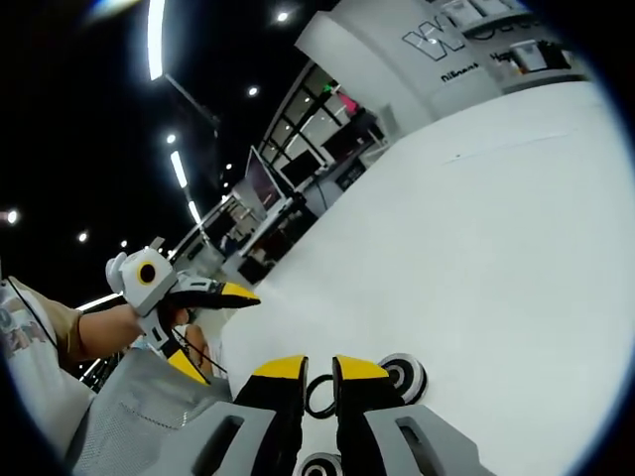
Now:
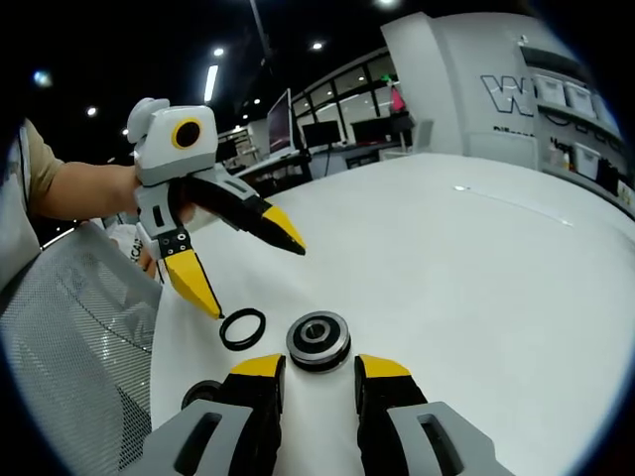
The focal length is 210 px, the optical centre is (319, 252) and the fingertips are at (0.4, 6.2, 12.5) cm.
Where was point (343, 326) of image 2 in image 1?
[414, 363]
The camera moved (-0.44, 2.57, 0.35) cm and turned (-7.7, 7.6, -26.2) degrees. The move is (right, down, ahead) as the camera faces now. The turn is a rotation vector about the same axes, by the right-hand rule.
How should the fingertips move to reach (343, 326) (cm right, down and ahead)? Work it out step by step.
In image 1: (414, 363)
Lens distortion: too large to triangulate
Depth: about 13.1 cm
Right of the camera: about 1.6 cm
Down from the camera: about 4.9 cm
From the fingertips = (right, down, depth) - fingertips = (1.6, 4.9, 13.1) - (0.4, 6.2, 12.5) = (1.2, -1.3, 0.6) cm
Would closing now pinch that exact spot? maybe
